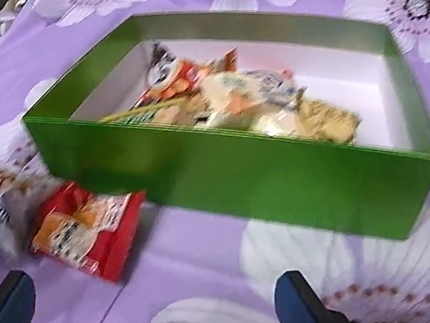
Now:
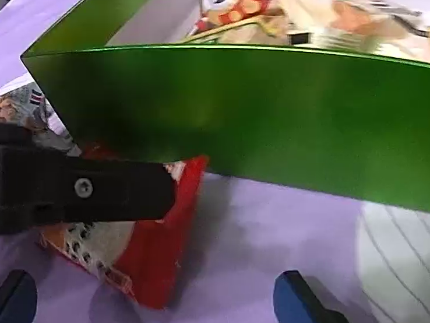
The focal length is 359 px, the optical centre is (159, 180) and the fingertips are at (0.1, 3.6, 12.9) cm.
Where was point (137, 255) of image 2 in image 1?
[100, 250]
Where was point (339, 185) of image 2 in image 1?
[233, 211]
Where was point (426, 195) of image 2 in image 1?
[295, 214]
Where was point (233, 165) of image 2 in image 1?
[163, 197]
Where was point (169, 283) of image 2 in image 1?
[121, 268]
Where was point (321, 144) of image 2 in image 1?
[218, 184]
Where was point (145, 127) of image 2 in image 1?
[104, 172]
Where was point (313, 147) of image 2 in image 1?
[213, 186]
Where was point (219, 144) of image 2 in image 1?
[154, 184]
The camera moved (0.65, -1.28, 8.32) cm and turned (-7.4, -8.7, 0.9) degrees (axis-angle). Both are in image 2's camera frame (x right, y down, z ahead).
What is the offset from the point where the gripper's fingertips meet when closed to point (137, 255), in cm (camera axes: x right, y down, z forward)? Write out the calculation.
Match in image 1: (100, 250)
Lens distortion: small
Corrected for the turn = (100, 250) rotated by (7.4, 8.7, -0.9) degrees = (156, 203)
Disparity in y = 203 - 255 = -52 px
Pixels from centre = 203 - 180 = 23 px
Depth = (focal length * move down - pixels from centre * move ahead) / disparity = (359 * (-1.28) - 23 * 8.32) / (-52) = (-459.52 - 191.36) / (-52) = -650.88 / (-52) = 12.5 cm
Right of the camera = (x - centre x) * depth / focal length = (137 - 159) * 12.5 / 359 = -0.8 cm
Down from the camera = (y - centre y) * depth / focal length = (255 - 180) * 12.5 / 359 = 2.6 cm
Offset = (right, down, depth) - fingertips = (-0.8, 2.6, 12.5) - (0.1, 3.6, 12.9) = (-0.9, -1.0, -0.4) cm
Between the fingers? maybe
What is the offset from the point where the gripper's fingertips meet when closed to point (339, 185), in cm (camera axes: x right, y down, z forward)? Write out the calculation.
Match in image 1: (233, 211)
Lens distortion: too large to triangulate
Estimated depth ≈ 13.4 cm
Right of the camera ≈ 7.4 cm
Down from the camera ≈ 0.2 cm
Offset = (right, down, depth) - fingertips = (7.4, 0.2, 13.4) - (0.1, 3.6, 12.9) = (7.3, -3.4, 0.5) cm
Between the fingers? no
